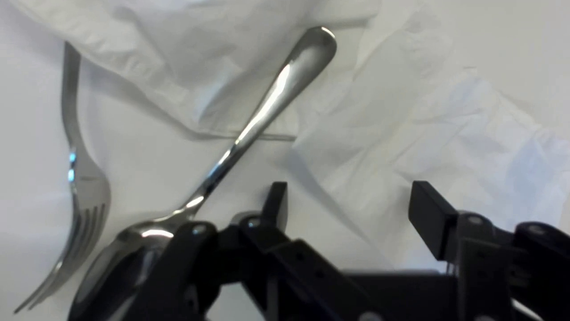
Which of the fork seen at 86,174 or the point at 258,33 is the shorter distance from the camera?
The point at 258,33.
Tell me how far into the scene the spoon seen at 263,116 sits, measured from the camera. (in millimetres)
~162 mm.
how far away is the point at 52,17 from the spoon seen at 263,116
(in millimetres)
~91 mm.
